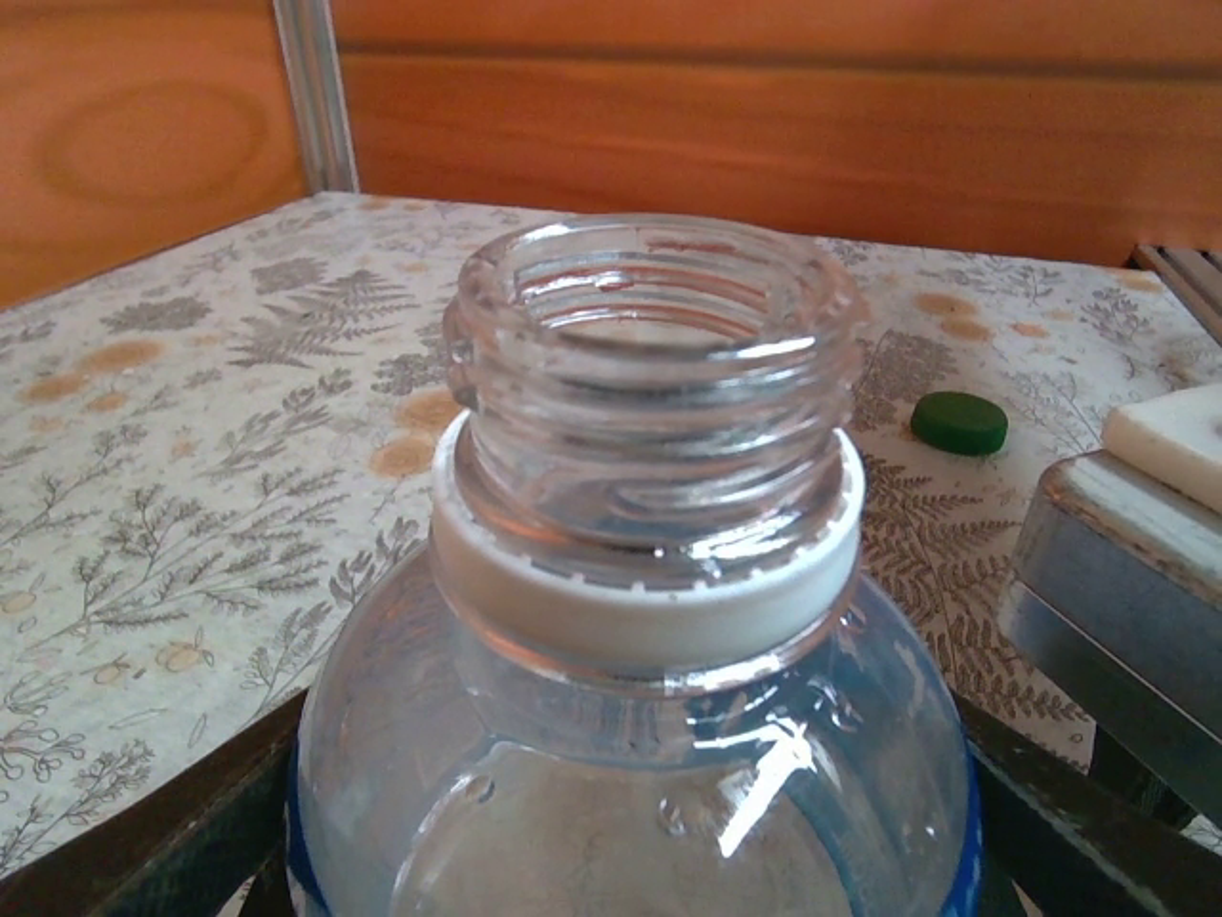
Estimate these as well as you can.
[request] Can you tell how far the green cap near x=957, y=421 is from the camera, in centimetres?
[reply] 32.6
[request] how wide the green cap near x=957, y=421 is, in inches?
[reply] 1.6
